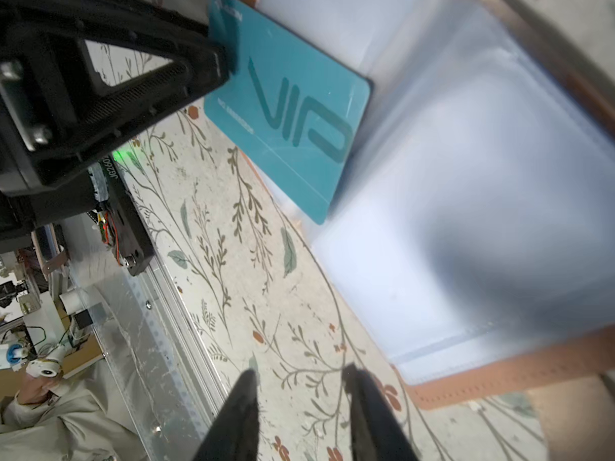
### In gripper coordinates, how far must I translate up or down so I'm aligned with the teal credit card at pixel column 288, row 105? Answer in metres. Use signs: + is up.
0.060

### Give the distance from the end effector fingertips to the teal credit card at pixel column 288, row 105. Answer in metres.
0.090

